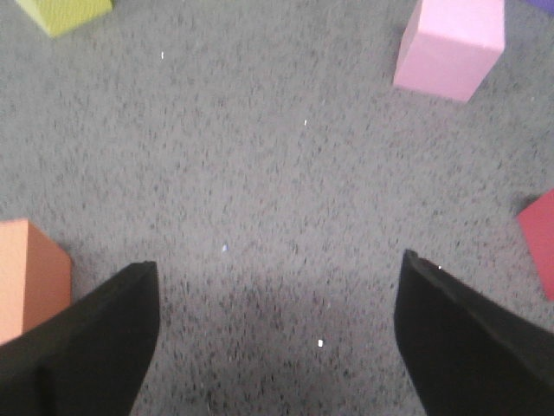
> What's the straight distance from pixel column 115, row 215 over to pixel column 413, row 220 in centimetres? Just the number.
20.3
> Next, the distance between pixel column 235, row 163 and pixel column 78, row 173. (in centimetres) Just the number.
10.9
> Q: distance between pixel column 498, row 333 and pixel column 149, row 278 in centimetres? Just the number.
7.6
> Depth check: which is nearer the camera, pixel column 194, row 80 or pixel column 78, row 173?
pixel column 78, row 173
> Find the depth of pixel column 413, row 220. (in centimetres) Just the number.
29.7
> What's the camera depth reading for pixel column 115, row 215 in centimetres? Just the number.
28.5
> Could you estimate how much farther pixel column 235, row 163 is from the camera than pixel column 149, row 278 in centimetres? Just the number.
20.6
